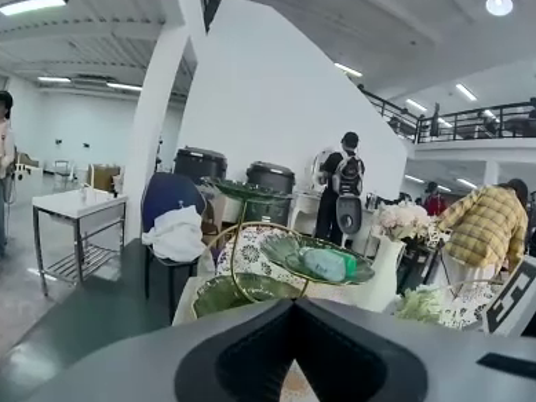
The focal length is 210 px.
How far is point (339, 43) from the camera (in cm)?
511.9
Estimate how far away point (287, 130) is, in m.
2.968
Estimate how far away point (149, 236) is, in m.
1.050
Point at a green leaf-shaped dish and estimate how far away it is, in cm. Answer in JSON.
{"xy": [283, 248], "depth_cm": 38.1}
